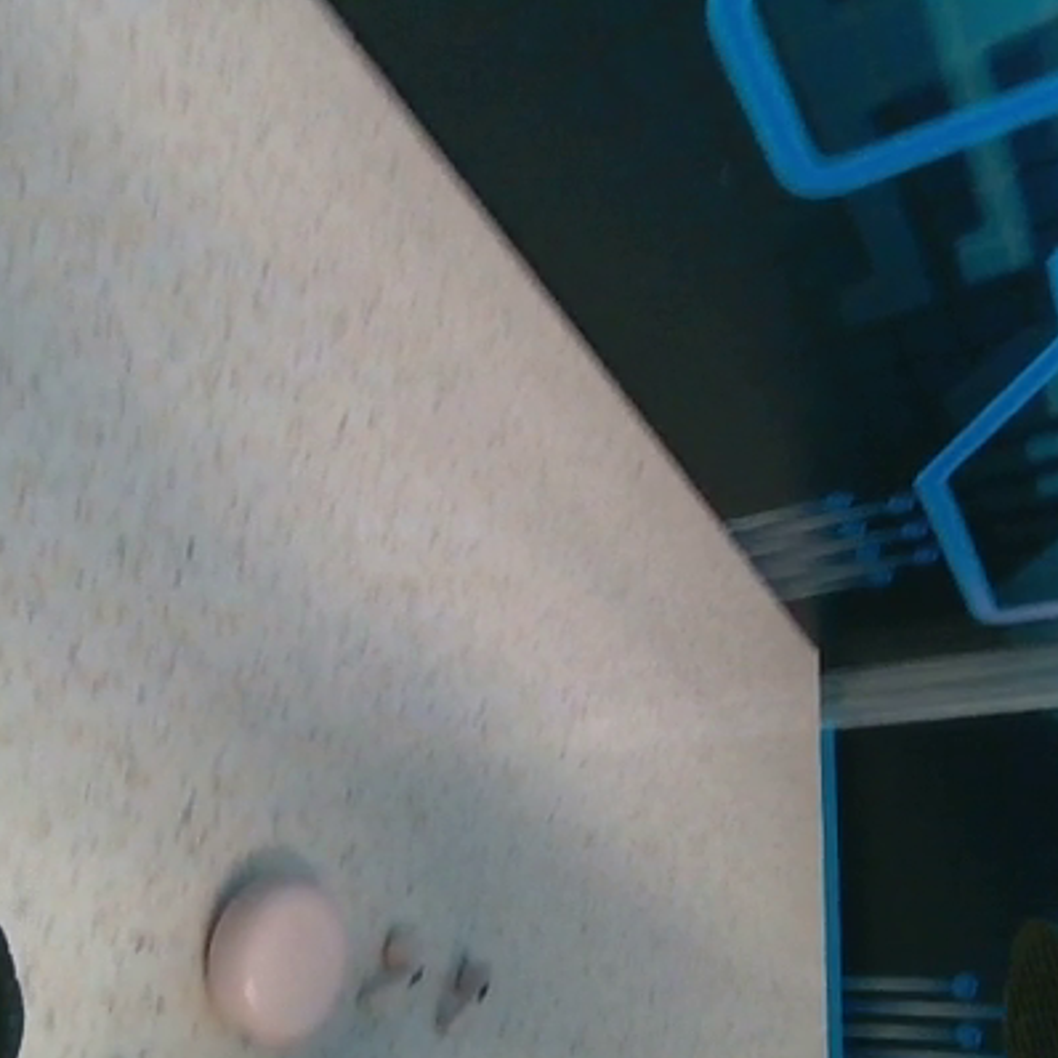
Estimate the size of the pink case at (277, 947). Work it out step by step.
True size: about 4.8 cm
Opposite edges: (277, 883), (277, 1046)
Size in the image = 1046 - 883 = 163 px
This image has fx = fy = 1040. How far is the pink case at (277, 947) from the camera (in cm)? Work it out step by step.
Depth = focal length * true size / size in the image = 1040 * 4.8 / 163 = 30.6 cm
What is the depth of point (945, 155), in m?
0.487
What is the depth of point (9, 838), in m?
0.266
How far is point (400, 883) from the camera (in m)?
0.394
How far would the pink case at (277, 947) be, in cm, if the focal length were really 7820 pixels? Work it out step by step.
Depth = focal length * true size / size in the image = 7820 * 4.8 / 163 = 230.3 cm
